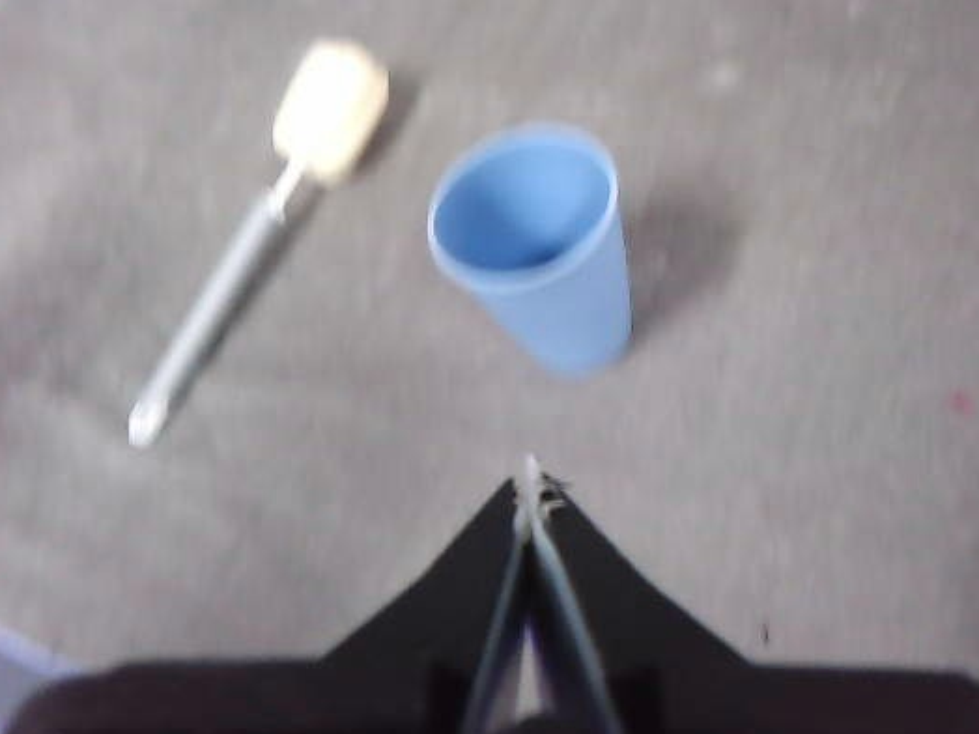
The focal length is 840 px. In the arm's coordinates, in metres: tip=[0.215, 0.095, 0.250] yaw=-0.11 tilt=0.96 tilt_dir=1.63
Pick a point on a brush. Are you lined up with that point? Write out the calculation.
Brush: at (256, 247)
Spot straight below the gripper: (672, 729)
Error right in the picture: about -0.231 m
Error up in the picture: about 0.277 m
Picture right, in the arm's axes = (cos(yaw), sin(yaw)) = (cos(-0.11), sin(-0.11)) = (0.994, -0.110)
Picture up, in the arm's axes = (-sin(yaw), cos(yaw)) = (0.110, 0.994)
Move = error right * picture right + error up * picture up = -0.231 * (0.994, -0.110) + 0.277 * (0.110, 0.994) = (-0.199, 0.301) m
New position = tip + move = (0.215, 0.095) + (-0.199, 0.301) = (0.016, 0.396) m
Length of the move = sqrt((-0.199)^2 + 0.301^2) = 0.361 m
Lined up (within 0.02 m)? 0.361 >= 0.02, so no
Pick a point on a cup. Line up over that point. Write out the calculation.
Cup: at (539, 239)
Spot straight below the gripper: (672, 729)
Error right in the picture: about -0.040 m
Error up in the picture: about 0.207 m
Picture right, in the arm's axes = (cos(yaw), sin(yaw)) = (cos(-0.11), sin(-0.11)) = (0.994, -0.110)
Picture up, in the arm's axes = (-sin(yaw), cos(yaw)) = (0.110, 0.994)
Move = error right * picture right + error up * picture up = -0.040 * (0.994, -0.110) + 0.207 * (0.110, 0.994) = (-0.017, 0.210) m
New position = tip + move = (0.215, 0.095) + (-0.017, 0.210) = (0.198, 0.305) m
Length of the move = sqrt((-0.017)^2 + 0.210^2) = 0.211 m
Lined up before the move (within 0.02 m)? 0.211 >= 0.02, so no
